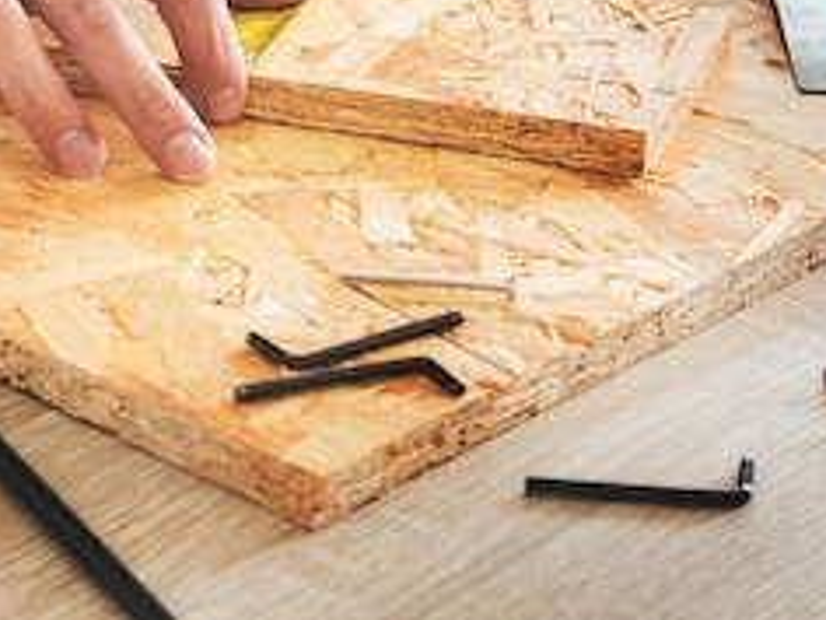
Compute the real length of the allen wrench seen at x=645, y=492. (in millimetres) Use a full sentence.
From one end to the other, the allen wrench seen at x=645, y=492 is roughly 69 millimetres.
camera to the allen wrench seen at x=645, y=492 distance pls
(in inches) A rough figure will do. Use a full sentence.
The allen wrench seen at x=645, y=492 sits 44 inches from the camera.
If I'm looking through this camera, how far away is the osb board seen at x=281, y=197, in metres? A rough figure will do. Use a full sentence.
The osb board seen at x=281, y=197 lies at roughly 1.26 metres from the camera.
